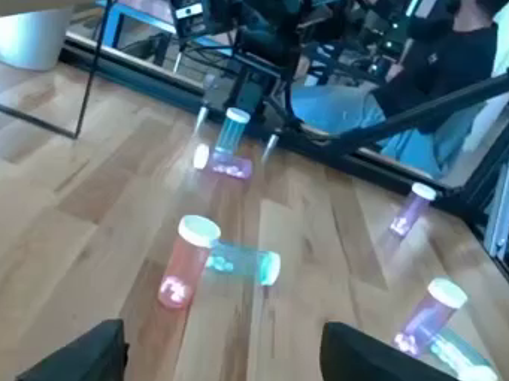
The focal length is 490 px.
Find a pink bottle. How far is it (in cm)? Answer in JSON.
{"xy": [200, 233], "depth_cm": 30.1}
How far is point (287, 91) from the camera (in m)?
0.681
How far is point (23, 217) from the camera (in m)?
0.359
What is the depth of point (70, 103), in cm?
57.5
